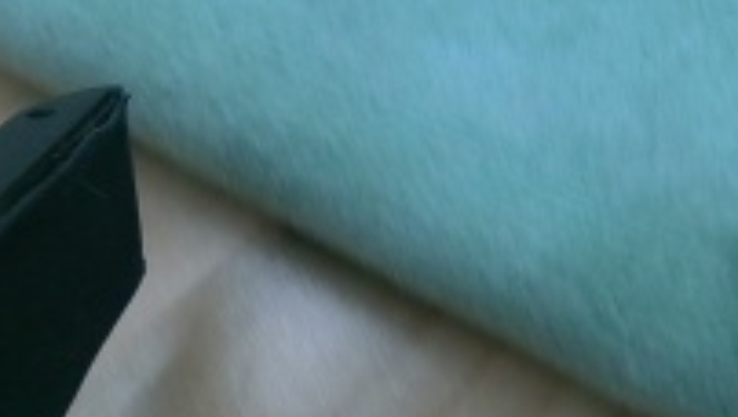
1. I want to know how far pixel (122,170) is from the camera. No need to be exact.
0.10 meters.
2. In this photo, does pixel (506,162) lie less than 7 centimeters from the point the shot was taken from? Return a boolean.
False
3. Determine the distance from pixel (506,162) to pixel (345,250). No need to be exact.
0.03 meters.
